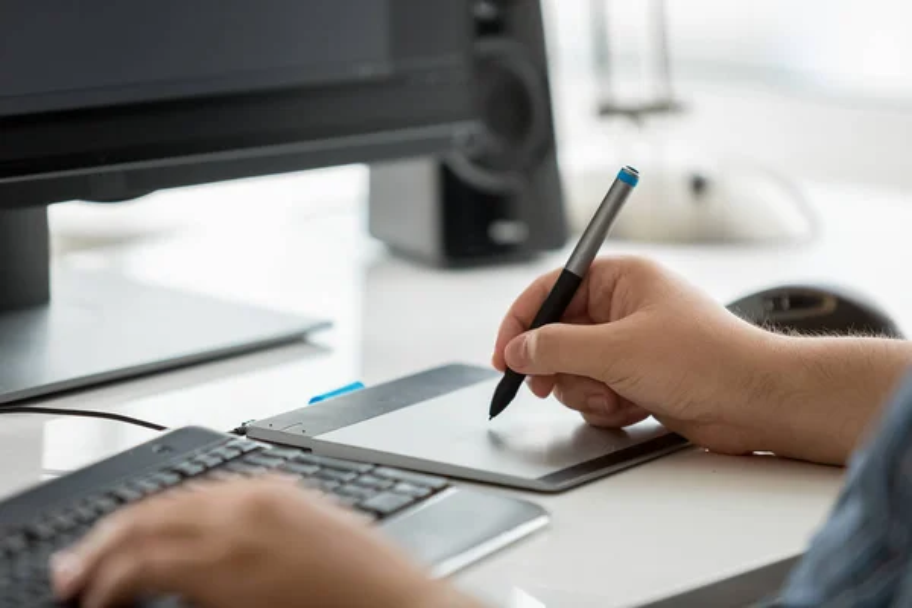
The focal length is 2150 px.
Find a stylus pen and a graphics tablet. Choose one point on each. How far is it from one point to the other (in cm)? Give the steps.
Stylus pen: at (570, 277), depth ≈ 120.1 cm
Graphics tablet: at (467, 432), depth ≈ 114.8 cm
Gap across the image ≈ 10.2 cm
Depth gap = 120.1 - 114.8 = 5.3 cm
Straight-line distance = √(gap across the image² + depth gap²) = √(10.2² + 5.3²) = 11.5 cm
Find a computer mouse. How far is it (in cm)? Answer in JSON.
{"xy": [815, 312], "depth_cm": 128.0}
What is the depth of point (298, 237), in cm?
170.2
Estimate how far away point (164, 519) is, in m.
0.92
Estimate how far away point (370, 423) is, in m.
1.16
